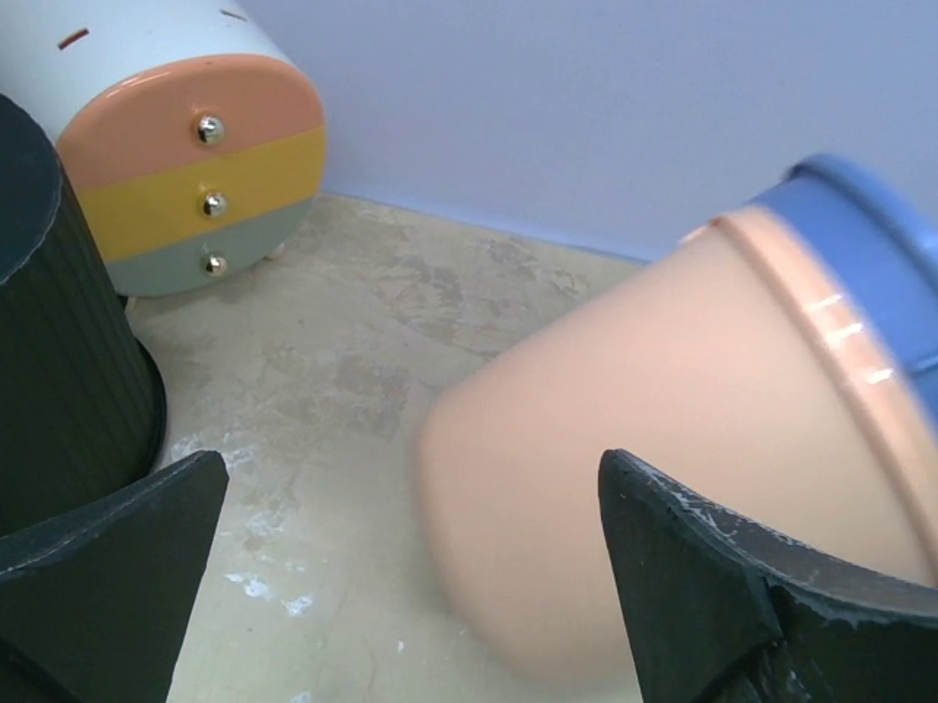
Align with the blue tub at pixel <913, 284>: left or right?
right
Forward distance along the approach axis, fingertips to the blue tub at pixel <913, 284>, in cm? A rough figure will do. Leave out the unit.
11
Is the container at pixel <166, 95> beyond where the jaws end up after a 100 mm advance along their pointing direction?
yes
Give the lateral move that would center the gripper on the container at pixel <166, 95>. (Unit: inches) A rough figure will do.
left: 7
